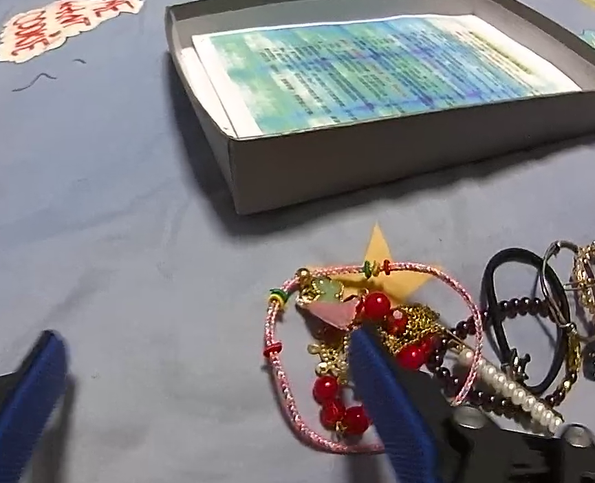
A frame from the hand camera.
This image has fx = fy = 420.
greater camera distance (the spot at pixel (213, 25), the spot at pixel (563, 288)):
the spot at pixel (213, 25)
measured depth of the spot at pixel (49, 40):
29.2 cm
the spot at pixel (141, 442) camera range:
11.5 cm
depth gap the spot at pixel (506, 37) vs the spot at pixel (33, 98):
8.5 cm
camera range to the spot at pixel (41, 133):
21.0 cm
